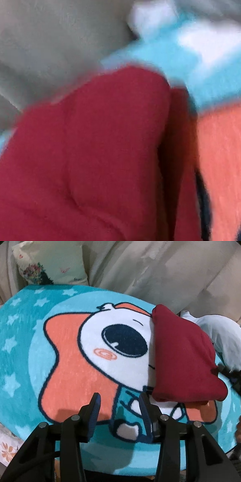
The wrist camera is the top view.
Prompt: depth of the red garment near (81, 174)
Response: 5.2 inches

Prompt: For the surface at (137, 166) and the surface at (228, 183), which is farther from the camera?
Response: The surface at (228, 183)

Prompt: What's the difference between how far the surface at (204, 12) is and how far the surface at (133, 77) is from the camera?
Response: 3.4 inches

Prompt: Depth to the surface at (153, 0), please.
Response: 13.9 inches

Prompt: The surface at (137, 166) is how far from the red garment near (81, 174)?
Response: 1.2 inches

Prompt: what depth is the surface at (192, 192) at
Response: 6.3 inches

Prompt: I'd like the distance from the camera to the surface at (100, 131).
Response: 5.9 inches

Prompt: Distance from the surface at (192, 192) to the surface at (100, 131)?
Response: 2.8 inches

